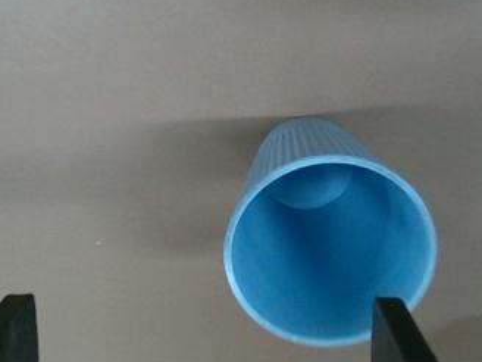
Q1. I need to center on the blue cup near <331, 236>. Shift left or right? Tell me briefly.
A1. To center on the blue cup near <331, 236>, the arm must translate right.

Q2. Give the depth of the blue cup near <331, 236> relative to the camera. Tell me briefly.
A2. The z-distance from the camera to the blue cup near <331, 236> is 295 mm.

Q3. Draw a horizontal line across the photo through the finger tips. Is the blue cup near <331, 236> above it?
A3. Yes.

